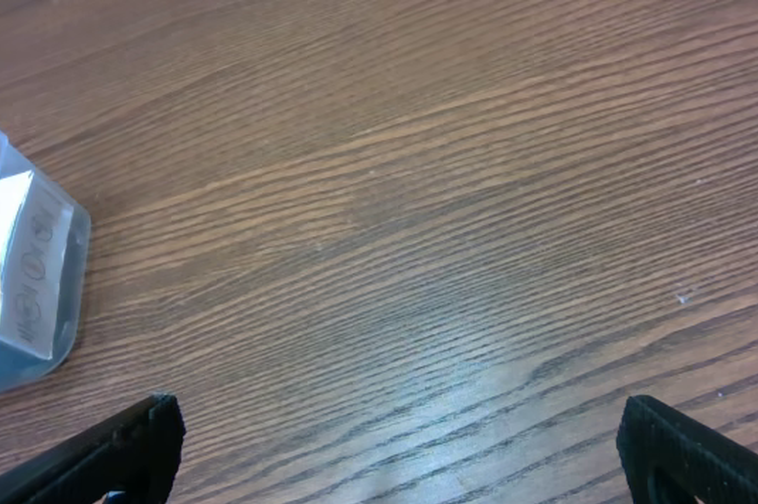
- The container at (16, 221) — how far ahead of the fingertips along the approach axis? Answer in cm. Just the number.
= 14.3
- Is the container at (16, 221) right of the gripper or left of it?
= left
